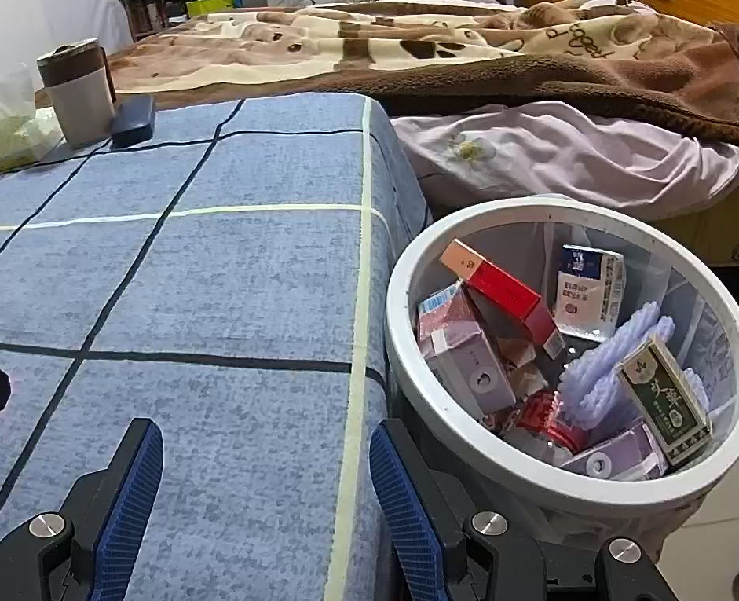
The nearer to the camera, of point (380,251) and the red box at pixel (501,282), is the red box at pixel (501,282).
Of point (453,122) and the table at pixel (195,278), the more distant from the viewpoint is point (453,122).
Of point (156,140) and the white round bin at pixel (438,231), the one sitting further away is point (156,140).
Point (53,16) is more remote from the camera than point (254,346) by 130.2cm.
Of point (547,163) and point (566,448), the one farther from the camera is point (547,163).
